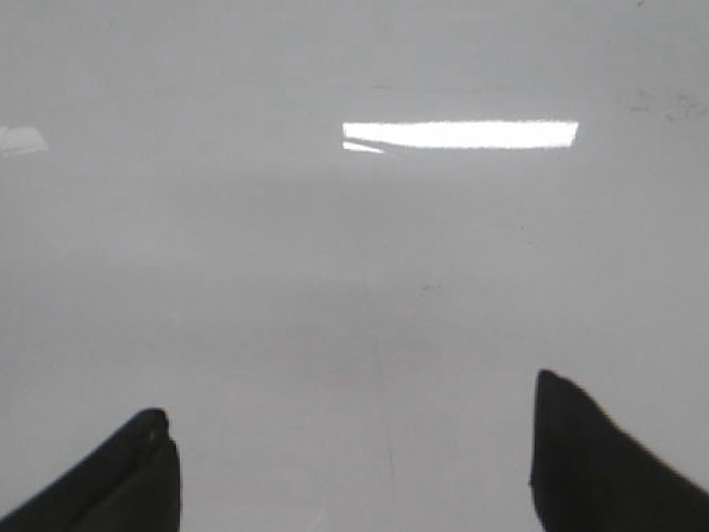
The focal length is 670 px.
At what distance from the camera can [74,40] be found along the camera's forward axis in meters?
0.33

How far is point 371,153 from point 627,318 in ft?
0.49

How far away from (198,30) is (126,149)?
69 millimetres

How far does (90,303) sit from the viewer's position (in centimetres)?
35.2

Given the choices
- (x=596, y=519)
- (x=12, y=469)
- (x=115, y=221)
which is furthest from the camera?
(x=12, y=469)

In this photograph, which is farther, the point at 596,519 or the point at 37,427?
the point at 37,427

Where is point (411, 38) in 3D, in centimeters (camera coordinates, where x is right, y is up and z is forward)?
(2.7, 10.8, 32.3)

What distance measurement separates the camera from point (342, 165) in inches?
13.06

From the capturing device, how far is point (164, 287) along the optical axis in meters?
0.35

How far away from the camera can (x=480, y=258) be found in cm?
33.3

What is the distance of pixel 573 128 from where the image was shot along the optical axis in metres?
0.32

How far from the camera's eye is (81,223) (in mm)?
346

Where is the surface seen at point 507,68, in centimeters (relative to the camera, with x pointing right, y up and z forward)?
(7.3, 9.3, 32.1)

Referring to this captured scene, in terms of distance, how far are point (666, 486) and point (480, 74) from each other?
0.876 ft

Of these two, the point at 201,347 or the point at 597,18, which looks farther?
the point at 201,347

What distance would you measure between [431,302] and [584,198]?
0.09 meters

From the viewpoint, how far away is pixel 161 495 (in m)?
0.10

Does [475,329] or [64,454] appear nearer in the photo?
[475,329]

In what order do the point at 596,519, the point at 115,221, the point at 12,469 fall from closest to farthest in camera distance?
the point at 596,519 → the point at 115,221 → the point at 12,469

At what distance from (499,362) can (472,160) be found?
102 mm

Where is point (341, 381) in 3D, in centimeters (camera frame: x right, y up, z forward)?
(-0.7, -6.0, 34.7)

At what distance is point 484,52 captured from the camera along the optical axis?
1.053 ft

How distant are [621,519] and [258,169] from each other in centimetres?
27.5
